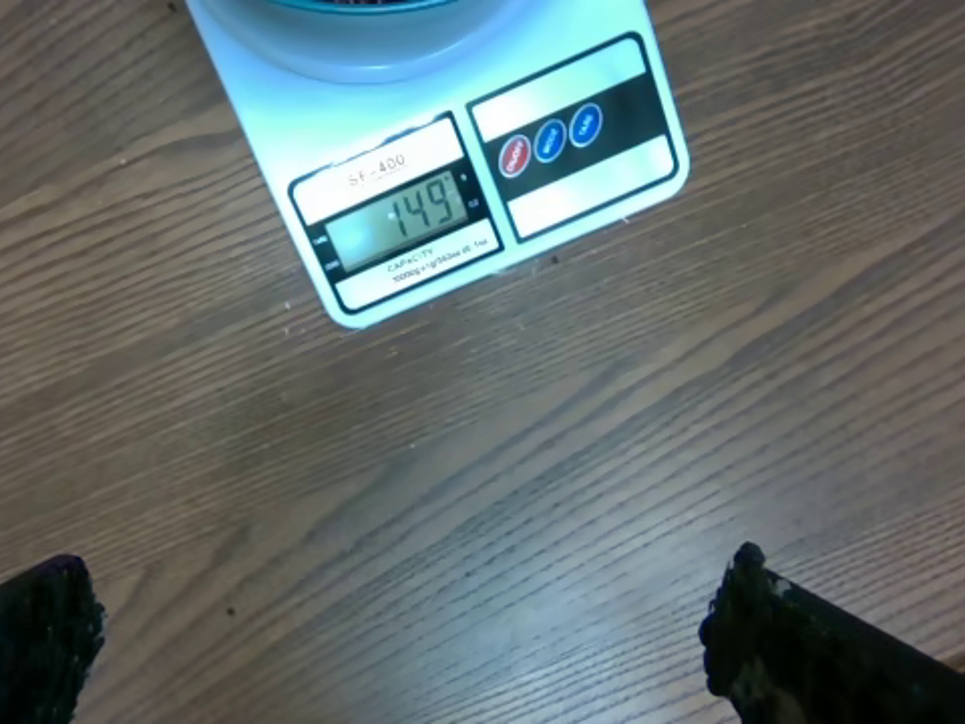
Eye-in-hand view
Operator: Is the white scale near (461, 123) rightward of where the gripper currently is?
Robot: yes
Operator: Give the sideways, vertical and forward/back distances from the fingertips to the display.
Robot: Getting the fingertips onto the display requires moving 2 mm to the right, 14 mm up and 182 mm forward.
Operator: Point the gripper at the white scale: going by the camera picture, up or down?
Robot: In the wrist camera frame, the gripper points at the white scale by going up.
